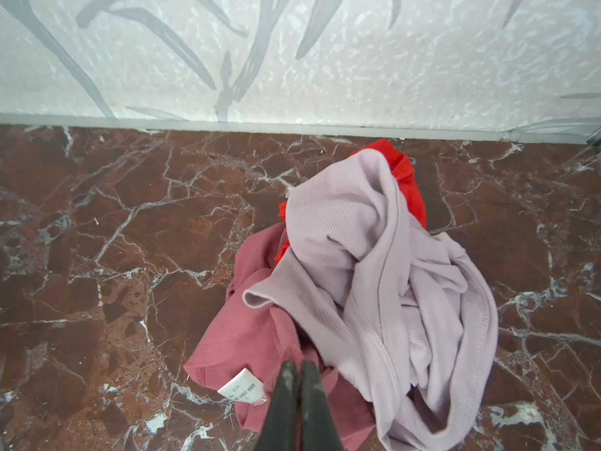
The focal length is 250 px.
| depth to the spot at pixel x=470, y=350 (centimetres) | 22.5 |
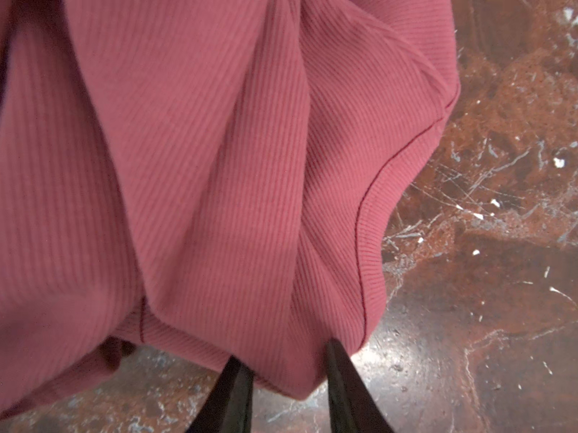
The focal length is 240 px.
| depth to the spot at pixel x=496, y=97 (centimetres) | 12.2 |
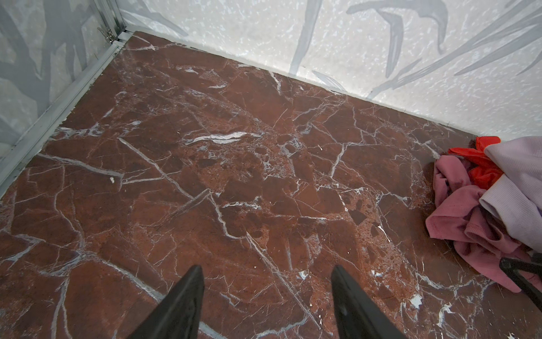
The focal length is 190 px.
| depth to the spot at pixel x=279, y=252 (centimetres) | 26.0 |
